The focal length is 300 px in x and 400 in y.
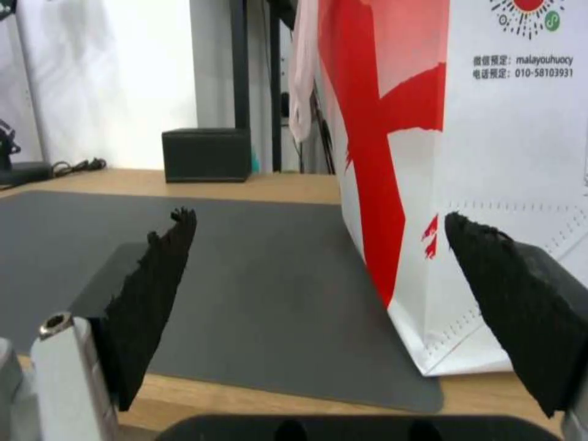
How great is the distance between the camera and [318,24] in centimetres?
26.4

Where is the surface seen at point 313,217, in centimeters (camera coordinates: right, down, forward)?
(3.2, -0.3, 52.6)

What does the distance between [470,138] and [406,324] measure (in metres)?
0.107

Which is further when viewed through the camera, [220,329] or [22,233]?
[22,233]

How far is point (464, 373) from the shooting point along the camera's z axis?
0.686 feet

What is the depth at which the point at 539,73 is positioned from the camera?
0.599 feet

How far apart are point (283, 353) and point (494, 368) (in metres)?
0.153

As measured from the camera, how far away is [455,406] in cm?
19.9

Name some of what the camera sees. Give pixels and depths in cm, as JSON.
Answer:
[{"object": "dark mat", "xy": [257, 276], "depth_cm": 35.2}, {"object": "bag", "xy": [490, 184], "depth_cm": 19.3}]

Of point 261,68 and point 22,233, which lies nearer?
point 22,233

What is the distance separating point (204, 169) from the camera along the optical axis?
2.423 feet

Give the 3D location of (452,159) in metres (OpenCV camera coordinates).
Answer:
(0.101, -0.029, 0.191)

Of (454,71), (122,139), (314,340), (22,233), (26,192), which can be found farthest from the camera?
(122,139)

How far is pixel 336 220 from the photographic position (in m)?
0.513

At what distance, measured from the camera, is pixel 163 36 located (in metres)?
0.832

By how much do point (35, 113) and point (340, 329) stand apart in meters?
1.121

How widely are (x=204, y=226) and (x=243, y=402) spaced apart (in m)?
0.317

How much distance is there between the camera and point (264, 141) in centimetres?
148.1
